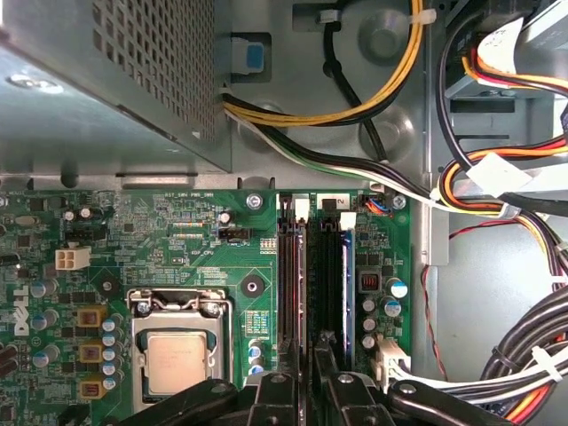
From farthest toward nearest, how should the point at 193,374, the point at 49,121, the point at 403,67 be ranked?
1. the point at 193,374
2. the point at 403,67
3. the point at 49,121

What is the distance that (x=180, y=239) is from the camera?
0.591 feet

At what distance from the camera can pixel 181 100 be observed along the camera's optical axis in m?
0.10

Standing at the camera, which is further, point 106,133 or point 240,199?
point 240,199

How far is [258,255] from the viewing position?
17.9 cm

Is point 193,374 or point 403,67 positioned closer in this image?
point 403,67

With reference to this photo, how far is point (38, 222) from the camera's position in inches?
7.11

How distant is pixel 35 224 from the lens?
181 millimetres

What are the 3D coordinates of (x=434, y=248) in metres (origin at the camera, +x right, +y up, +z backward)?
(0.079, -0.016, -0.182)

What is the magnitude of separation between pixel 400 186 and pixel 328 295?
0.204 ft

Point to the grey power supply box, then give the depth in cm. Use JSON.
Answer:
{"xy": [107, 80], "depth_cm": 6.0}

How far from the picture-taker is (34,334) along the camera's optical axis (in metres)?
0.18

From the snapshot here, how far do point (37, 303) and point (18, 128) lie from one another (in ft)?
0.46

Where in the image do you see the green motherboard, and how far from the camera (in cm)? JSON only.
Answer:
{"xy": [178, 223], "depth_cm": 18.0}

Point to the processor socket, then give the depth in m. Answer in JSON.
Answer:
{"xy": [175, 351], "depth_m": 0.175}

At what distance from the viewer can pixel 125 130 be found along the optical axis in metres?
0.08

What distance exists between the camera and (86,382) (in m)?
0.17

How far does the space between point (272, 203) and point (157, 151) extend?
0.250 feet

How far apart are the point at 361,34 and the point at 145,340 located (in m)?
0.19

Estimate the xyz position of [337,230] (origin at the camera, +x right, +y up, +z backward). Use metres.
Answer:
(0.025, -0.006, -0.162)
